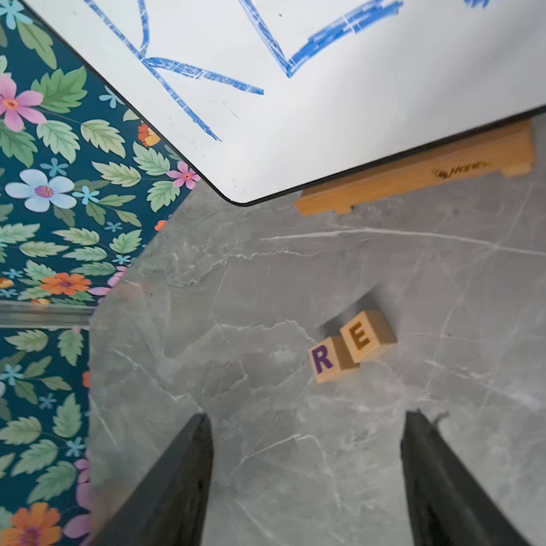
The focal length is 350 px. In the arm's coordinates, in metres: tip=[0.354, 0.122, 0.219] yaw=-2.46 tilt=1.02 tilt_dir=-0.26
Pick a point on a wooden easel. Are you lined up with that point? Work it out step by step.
Wooden easel: at (495, 151)
Where the gripper would land, going straight down: (512, 385)
Gap right in the image ≈ 0.025 m (as if seen from straight overhead; perspective puts the point's pixel left of the landing spot)
Gap up in the image ≈ 0.132 m
Image right, in the arm's axes = (cos(yaw), sin(yaw)) = (cos(-2.46), sin(-2.46)) = (-0.777, -0.630)
Image up, in the arm's axes = (-sin(yaw), cos(yaw)) = (0.630, -0.777)
Move = gap right × image right + gap up × image up = 0.025 × (-0.777, -0.630) + 0.132 × (0.630, -0.777) = (0.064, -0.118) m
Target = tip + move = (0.354, 0.122) + (0.064, -0.118) = (0.418, 0.004) m
Length of the move = √(0.064² + (-0.118)²) = 0.134 m
Lined up (within 0.02 m)? 0.134 ≥ 0.02, so no
